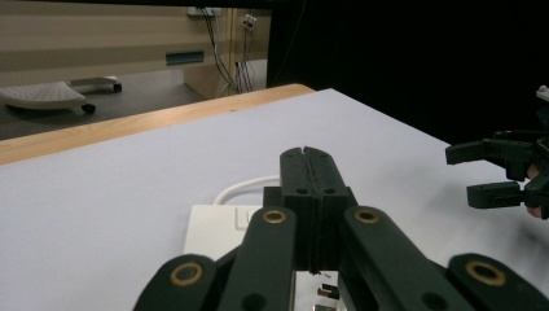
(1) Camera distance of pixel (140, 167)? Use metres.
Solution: 0.342
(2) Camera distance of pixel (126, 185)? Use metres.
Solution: 0.314
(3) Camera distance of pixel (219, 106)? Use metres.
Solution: 0.544
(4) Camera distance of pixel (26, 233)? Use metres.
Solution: 0.249
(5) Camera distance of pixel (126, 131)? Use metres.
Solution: 0.433
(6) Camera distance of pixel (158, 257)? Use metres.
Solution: 0.247
